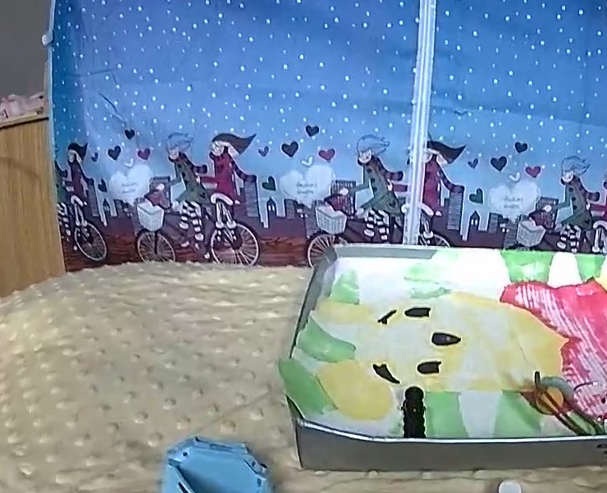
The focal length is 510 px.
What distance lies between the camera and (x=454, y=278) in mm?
455

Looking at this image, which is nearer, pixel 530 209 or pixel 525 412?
pixel 525 412

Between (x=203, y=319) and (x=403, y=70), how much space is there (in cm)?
63.4

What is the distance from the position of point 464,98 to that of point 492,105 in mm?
52

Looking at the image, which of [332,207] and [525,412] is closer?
[525,412]

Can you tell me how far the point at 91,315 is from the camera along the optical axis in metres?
0.421

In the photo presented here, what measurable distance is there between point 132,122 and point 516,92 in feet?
2.372

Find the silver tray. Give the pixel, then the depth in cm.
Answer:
(542,450), 23.1 cm

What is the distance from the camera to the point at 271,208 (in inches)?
37.56

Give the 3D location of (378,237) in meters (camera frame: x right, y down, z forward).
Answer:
(0.138, -0.017, 0.935)

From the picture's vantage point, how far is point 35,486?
24.0 centimetres

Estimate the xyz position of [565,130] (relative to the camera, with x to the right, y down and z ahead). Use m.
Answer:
(0.466, -0.240, 0.839)

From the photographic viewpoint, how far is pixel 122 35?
0.922 meters

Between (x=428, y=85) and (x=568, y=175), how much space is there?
309 mm

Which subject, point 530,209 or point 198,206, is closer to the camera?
point 530,209

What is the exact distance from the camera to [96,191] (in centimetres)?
101.0

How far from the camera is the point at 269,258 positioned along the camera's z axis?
98.7cm

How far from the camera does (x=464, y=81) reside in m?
0.854

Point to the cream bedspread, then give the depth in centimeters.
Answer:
(25,385), 33.9 centimeters
